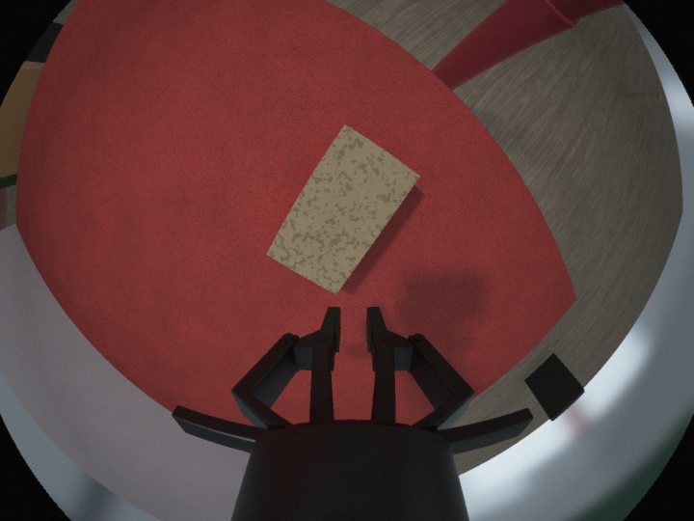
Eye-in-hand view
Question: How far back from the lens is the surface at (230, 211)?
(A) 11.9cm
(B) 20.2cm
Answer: B

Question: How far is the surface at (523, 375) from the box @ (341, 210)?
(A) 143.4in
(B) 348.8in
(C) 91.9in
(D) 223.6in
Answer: C

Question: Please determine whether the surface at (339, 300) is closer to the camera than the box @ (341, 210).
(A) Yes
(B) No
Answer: B

